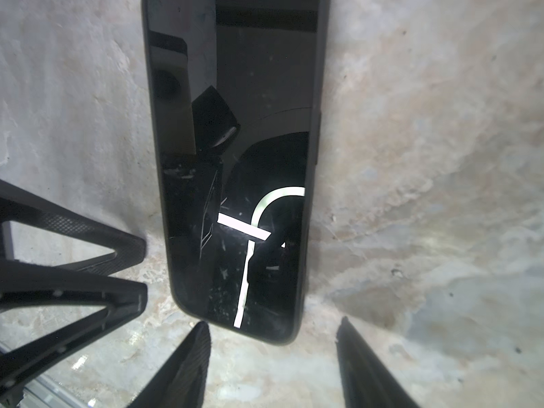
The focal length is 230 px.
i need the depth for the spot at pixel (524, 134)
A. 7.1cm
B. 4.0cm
A

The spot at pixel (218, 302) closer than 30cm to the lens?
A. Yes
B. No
A

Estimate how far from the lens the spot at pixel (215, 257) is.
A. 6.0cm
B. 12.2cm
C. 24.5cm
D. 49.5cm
B

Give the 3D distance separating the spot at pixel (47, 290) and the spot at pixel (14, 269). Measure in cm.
1.2cm

